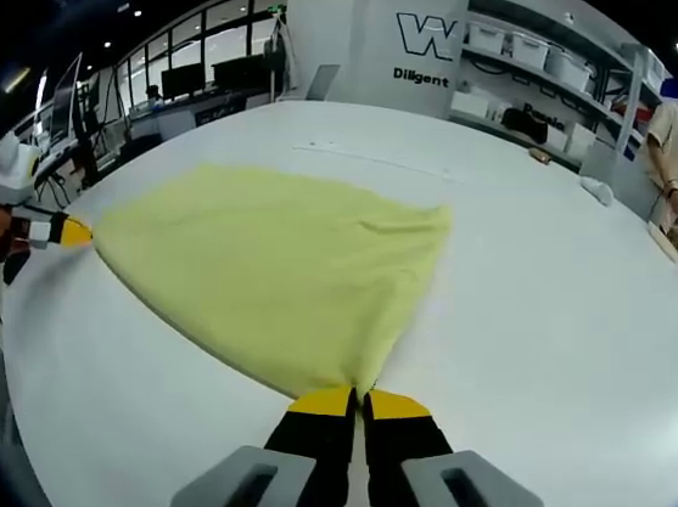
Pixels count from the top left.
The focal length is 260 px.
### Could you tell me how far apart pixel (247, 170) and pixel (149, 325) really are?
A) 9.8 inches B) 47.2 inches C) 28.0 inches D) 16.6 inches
A

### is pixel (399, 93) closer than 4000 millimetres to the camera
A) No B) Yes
B

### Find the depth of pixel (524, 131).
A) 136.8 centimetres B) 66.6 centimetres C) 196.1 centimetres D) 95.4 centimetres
A

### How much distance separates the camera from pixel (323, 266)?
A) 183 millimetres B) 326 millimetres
A

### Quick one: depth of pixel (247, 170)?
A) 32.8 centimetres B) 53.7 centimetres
A

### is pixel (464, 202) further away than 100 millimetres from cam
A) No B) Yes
B

